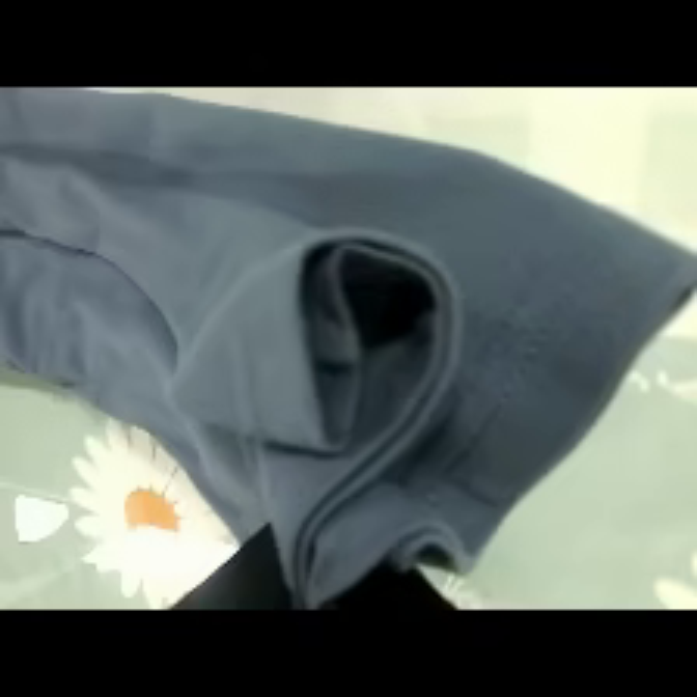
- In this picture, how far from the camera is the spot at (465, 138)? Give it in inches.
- 11.0 in
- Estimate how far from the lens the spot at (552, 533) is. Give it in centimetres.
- 31.8 cm
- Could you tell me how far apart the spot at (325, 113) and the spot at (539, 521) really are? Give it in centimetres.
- 20.1 cm
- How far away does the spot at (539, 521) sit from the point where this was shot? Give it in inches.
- 12.5 in
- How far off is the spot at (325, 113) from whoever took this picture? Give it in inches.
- 11.8 in
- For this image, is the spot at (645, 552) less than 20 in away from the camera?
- yes
